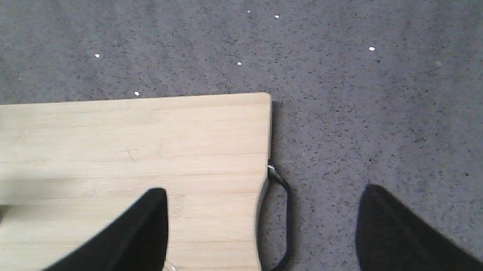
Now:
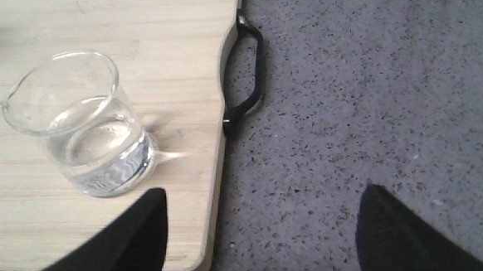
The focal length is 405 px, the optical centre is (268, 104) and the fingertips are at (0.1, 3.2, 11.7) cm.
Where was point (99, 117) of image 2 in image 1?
out of view
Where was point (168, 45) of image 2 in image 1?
[209, 201]
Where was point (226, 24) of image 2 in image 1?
[259, 179]
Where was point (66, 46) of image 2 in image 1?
[120, 200]
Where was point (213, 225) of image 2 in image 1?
out of view
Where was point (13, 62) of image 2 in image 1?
[74, 216]
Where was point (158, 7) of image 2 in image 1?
[200, 158]
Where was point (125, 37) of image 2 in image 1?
[172, 191]
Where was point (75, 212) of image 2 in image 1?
out of view
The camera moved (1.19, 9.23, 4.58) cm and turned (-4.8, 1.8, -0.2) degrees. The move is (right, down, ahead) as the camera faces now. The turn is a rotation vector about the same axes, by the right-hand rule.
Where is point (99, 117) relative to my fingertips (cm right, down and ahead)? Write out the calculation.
Same point in image 1: out of view, so can't triangulate
Depth by eye ~ 17.3 cm
Right of the camera = (x - centre x) * depth / focal length = (99 - 268) * 17.3 / 405 = -7.2 cm
Down from the camera = (y - centre y) * depth / focal length = (117 - 104) * 17.3 / 405 = 0.6 cm
From the fingertips = (right, down, depth) - fingertips = (-7.2, 0.6, 17.3) - (0.1, 3.2, 11.7) = (-7.3, -2.6, 5.6) cm
Would the fingertips close on that exact spot? no
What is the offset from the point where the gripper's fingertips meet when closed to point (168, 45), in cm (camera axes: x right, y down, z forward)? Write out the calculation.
Same point in image 1: (209, 201)
Lens distortion: small
Corrected for the turn = (209, 201) rotated by (4.8, -1.8, 0.2) degrees = (197, 166)
Disparity in y = 166 - 45 = 121 px
Pixels from centre = 166 - 104 = 62 px
Depth = (focal length * move down - pixels from centre * move ahead) / disparity = (405 * 9.23 - 62 * 4.58) / 121 = (3738.15 - 283.96) / 121 = 3454.19 / 121 = 28.5 cm
Right of the camera = (x - centre x) * depth / focal length = (168 - 268) * 28.5 / 405 = -7.0 cm
Down from the camera = (y - centre y) * depth / focal length = (45 - 104) * 28.5 / 405 = -4.2 cm
From the fingertips = (right, down, depth) - fingertips = (-7.0, -4.2, 28.5) - (0.1, 3.2, 11.7) = (-7.1, -7.4, 16.8) cm
Would the fingertips close on that exact spot? no
